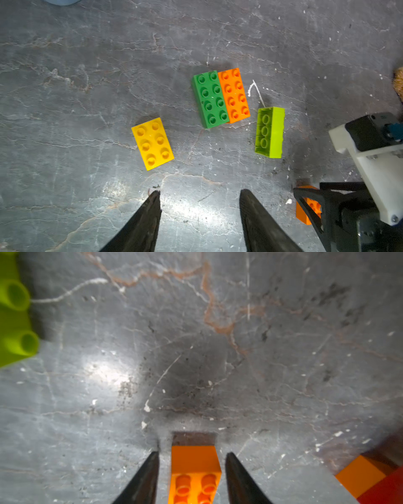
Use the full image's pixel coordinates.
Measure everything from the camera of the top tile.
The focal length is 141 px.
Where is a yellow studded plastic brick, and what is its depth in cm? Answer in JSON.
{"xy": [152, 143], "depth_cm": 15.8}
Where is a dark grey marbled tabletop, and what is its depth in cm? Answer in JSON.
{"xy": [87, 87], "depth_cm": 15.7}
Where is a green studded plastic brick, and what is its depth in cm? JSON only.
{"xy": [210, 99], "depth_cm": 17.6}
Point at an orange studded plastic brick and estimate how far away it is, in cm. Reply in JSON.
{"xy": [234, 95], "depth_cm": 18.5}
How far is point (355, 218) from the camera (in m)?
0.134
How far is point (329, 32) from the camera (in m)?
0.260
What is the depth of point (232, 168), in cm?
20.5
